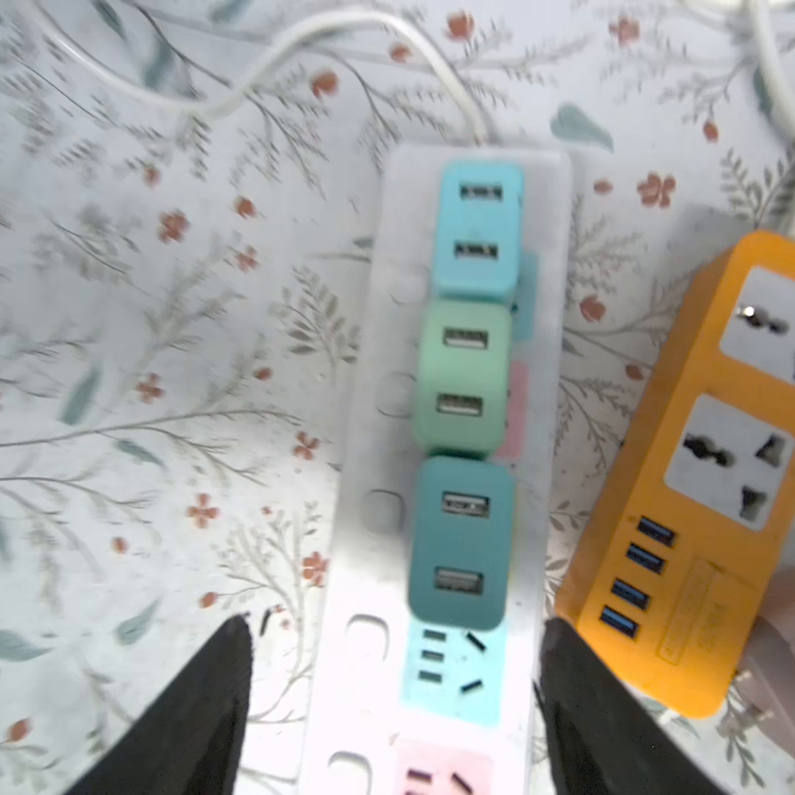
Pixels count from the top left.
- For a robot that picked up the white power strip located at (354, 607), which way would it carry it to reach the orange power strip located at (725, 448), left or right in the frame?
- right
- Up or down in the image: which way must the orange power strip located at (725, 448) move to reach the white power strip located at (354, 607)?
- down
